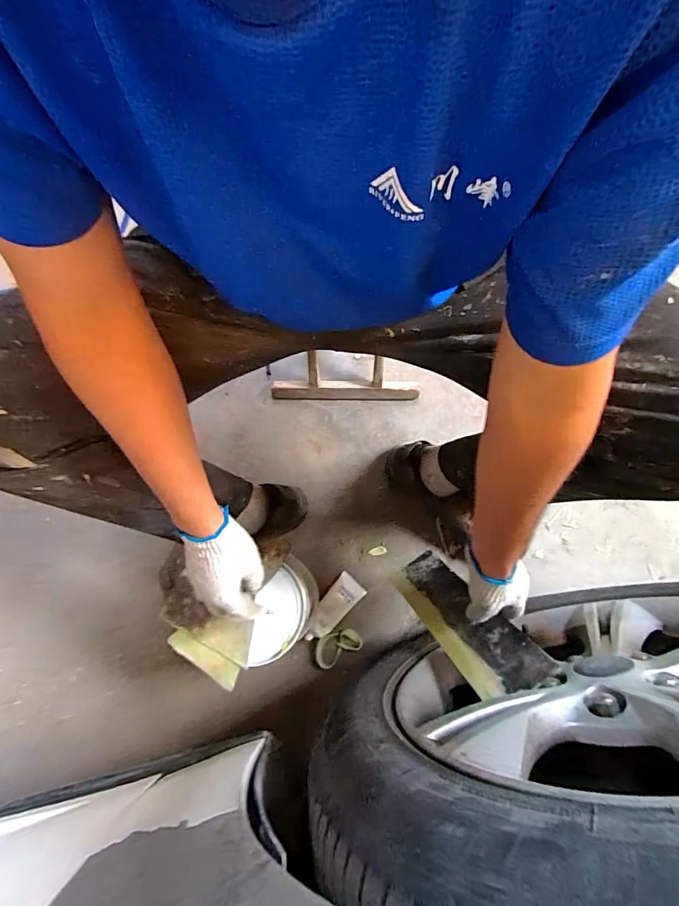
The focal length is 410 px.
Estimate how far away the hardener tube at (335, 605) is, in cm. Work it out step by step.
Opposite edges: (357, 582), (304, 638)
Actual span ≈ 13.3 cm
Span in the image = √((357 - 304)² + (638 - 582)²) = 77 px
Distance = focal length · actual span / span in the image = 410 · 13.3 / 77 = 70.8 cm
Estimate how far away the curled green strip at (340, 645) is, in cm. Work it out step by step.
Opposite edges: (313, 663), (358, 633)
Actual span ≈ 9.2 cm
Span in the image = √((358 - 313)² + (663 - 633)²) = 54 px
Distance = focal length · actual span / span in the image = 410 · 9.2 / 54 = 69.9 cm
